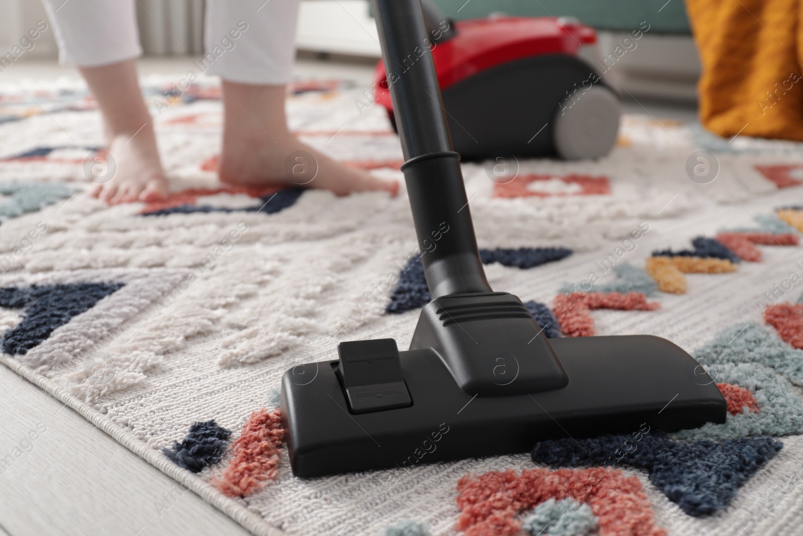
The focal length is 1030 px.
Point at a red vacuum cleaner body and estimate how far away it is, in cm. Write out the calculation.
Position in the image: (516, 88)
Edges: (379, 62), (618, 110)
Size in the image = √((618 − 379)² + (110 − 62)²) = 244 px
Real size ≈ 30.6 cm
Depth = focal length × real size / size in the image = 1030 × 30.6 / 244 = 129.2 cm
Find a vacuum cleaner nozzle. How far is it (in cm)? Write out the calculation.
Position in the image: (484, 389)
Edges: (281, 405), (705, 373)
Size in the image = √((705 − 281)² + (405 − 373)²) = 425 px
Real size ≈ 26.6 cm
Depth = focal length × real size / size in the image = 1030 × 26.6 / 425 = 64.5 cm
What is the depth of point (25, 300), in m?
0.806
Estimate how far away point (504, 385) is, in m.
0.640
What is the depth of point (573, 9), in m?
1.777
